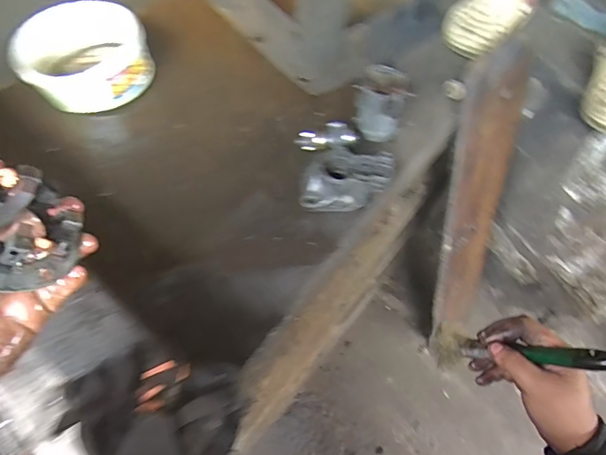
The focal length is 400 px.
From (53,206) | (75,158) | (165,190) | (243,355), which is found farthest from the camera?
(75,158)

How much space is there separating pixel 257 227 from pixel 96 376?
315 mm

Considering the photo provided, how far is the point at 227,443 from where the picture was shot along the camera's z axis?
1.240 ft

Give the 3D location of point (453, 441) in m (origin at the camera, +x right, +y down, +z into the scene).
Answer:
(0.456, 0.647, 1.178)

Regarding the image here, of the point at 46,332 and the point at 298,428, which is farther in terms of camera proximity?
the point at 298,428

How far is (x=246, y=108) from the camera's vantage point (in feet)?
2.551

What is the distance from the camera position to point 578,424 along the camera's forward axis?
0.318 meters

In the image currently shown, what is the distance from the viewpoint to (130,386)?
35.9 cm

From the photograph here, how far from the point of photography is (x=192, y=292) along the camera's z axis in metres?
0.575

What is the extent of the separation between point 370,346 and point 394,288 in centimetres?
22.1

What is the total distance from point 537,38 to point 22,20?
1.040 meters

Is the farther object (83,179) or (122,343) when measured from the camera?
(83,179)

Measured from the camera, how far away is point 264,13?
33.19 inches

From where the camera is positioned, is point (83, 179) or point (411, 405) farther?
point (411, 405)

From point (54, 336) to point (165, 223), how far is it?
0.240 meters

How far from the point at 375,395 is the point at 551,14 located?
3.748 feet

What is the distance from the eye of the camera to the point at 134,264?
0.584m

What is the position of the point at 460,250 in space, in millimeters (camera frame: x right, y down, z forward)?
(409, 60, 1010)

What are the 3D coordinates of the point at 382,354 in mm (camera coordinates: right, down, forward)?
(262, 417, 1300)

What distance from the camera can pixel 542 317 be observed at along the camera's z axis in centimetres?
121.2

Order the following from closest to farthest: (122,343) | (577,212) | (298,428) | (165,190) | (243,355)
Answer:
(122,343) → (243,355) → (165,190) → (577,212) → (298,428)

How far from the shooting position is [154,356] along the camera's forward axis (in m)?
0.382

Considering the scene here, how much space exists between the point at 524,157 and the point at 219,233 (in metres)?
0.790
